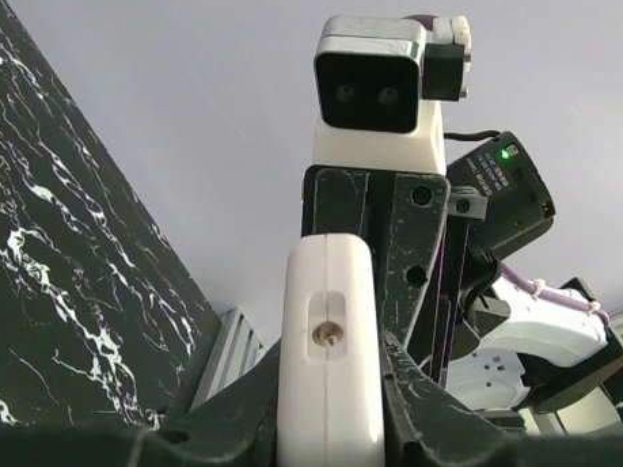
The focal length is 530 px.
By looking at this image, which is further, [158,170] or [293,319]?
[158,170]

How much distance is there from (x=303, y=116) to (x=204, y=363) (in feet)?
1.153

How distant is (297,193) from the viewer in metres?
0.769

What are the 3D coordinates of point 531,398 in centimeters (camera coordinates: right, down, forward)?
(22.3, 16.7, 51.1)

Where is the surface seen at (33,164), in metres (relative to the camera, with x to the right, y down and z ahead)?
(-0.262, -0.064, 0.519)

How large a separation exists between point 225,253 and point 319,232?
598 millimetres

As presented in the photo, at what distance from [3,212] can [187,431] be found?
44.2 centimetres

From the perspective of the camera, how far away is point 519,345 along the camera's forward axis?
0.433 metres

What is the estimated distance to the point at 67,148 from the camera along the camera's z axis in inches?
23.31

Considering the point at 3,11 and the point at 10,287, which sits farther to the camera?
the point at 3,11

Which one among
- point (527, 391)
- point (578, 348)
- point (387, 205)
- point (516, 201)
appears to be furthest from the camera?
point (527, 391)

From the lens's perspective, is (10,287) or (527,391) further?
(527,391)

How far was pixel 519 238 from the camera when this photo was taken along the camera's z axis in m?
0.310

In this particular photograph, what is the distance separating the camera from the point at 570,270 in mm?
796

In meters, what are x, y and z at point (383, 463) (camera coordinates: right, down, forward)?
(0.011, 0.035, 0.078)

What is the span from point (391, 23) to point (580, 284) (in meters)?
0.407

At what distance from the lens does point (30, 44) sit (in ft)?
2.069

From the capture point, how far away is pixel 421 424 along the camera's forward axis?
7.9 cm

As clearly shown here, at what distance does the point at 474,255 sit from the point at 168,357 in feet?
1.259

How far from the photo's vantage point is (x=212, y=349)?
2.319 feet

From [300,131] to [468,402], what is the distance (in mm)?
422

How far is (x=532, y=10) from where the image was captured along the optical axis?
68.7cm

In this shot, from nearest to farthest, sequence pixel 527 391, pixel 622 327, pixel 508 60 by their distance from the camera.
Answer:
pixel 527 391 → pixel 508 60 → pixel 622 327
